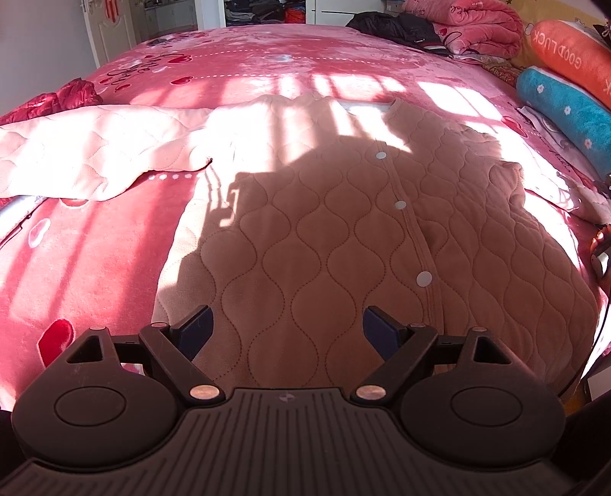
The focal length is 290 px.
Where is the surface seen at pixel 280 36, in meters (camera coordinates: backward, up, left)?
(-0.884, 0.787, 0.036)

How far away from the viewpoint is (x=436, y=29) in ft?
2.75

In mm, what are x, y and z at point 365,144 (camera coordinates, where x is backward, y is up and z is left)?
(-328, 118, -93)

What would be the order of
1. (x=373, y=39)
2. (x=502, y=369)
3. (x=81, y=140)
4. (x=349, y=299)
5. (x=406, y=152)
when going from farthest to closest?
1. (x=373, y=39)
2. (x=406, y=152)
3. (x=81, y=140)
4. (x=349, y=299)
5. (x=502, y=369)

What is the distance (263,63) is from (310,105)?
307mm

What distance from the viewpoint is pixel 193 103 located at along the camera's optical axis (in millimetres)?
434

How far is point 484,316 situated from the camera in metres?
0.18

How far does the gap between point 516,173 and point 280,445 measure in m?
0.42

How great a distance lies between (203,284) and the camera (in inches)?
8.11

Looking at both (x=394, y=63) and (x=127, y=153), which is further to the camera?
(x=394, y=63)

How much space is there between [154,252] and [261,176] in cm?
13.2

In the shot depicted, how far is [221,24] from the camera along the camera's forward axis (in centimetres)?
176.1

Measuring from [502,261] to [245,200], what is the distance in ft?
0.84

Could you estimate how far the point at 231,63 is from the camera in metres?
0.59

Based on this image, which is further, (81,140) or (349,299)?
(81,140)

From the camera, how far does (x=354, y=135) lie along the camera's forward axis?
34.0 cm

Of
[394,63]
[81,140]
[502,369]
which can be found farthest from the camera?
[394,63]

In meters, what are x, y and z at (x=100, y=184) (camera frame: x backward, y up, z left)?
(-0.278, 0.066, 0.225)

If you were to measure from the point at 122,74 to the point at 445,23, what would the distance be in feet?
4.06

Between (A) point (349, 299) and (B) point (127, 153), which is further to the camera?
(B) point (127, 153)

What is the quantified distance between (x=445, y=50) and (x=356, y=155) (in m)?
1.00

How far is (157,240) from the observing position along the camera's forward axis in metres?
0.25

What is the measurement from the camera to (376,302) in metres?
0.20
